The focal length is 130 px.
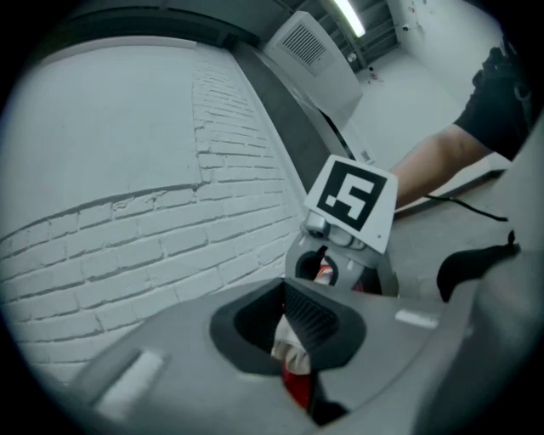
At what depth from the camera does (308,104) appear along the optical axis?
0.680 m

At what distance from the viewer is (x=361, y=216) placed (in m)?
0.097

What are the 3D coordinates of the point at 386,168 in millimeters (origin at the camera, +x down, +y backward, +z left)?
(-945, -2005, -2203)

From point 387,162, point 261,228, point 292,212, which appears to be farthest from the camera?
point 387,162

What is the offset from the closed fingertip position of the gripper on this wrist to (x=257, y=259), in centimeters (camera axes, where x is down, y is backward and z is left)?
(9.3, -29.9, 7.1)

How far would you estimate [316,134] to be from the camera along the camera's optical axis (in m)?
0.521

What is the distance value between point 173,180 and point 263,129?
57.2 cm

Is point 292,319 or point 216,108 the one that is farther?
point 216,108

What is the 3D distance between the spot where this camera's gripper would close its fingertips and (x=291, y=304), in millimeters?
27

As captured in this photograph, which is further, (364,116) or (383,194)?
(364,116)

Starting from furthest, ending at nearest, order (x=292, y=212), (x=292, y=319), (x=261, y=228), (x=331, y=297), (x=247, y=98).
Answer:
(x=247, y=98), (x=292, y=212), (x=261, y=228), (x=292, y=319), (x=331, y=297)

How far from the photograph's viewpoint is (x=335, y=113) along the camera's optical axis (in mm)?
2240

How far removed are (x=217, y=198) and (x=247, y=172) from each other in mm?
181

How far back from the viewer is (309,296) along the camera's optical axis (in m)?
0.075

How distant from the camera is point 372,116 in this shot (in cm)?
186.7

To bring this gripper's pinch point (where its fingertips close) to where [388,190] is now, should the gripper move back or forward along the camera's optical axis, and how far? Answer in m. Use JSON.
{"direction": "back", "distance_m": 0.030}

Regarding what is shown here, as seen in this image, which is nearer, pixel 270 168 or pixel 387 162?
pixel 270 168

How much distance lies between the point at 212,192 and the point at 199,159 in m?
0.136

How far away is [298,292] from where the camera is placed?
0.088m

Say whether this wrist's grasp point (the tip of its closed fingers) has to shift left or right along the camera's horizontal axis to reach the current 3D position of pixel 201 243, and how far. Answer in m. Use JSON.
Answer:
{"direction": "left", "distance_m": 0.215}

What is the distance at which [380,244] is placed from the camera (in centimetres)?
8.6

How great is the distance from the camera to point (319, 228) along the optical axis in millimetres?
127

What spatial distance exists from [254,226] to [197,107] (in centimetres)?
61.4

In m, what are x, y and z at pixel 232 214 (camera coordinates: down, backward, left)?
(-0.004, -0.408, 0.144)

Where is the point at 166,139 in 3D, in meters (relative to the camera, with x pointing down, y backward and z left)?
(-0.262, -0.320, 0.379)

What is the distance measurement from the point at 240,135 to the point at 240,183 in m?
0.275

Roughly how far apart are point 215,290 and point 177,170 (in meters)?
0.377
